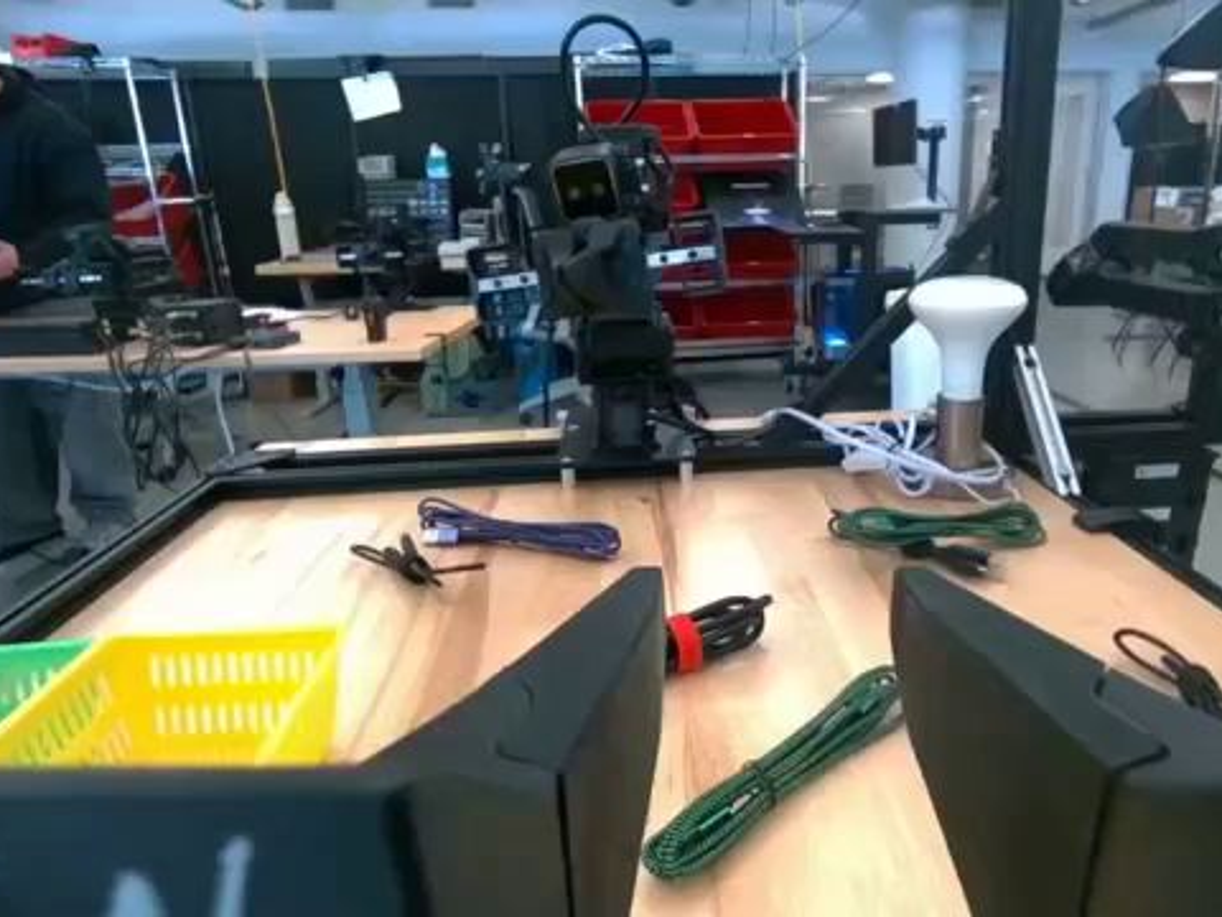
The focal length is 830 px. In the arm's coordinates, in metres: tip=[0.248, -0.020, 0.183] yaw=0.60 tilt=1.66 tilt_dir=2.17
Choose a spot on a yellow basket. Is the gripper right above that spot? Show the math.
Yellow basket: at (179, 699)
Going straight down, the gripper lands: below the image
Error right in the image ≈ -0.267 m
Error up in the image ≈ 0.248 m
Image right, in the arm's axes = (cos(yaw), sin(yaw)) = (cos(0.60), sin(0.60)) = (0.825, 0.565)
Image up, in the arm's axes = (-sin(yaw), cos(yaw)) = (-0.565, 0.825)
Move = error right * image right + error up * image up = -0.267 * (0.825, 0.565) + 0.248 * (-0.565, 0.825) = (-0.360, 0.054) m
New position = tip + move = (0.248, -0.020) + (-0.360, 0.054) = (-0.112, 0.034) m
Distance to move = sqrt((-0.360)^2 + 0.054^2) = 0.364 m
Lined up (within 0.02 m)? 0.364 >= 0.02, so no
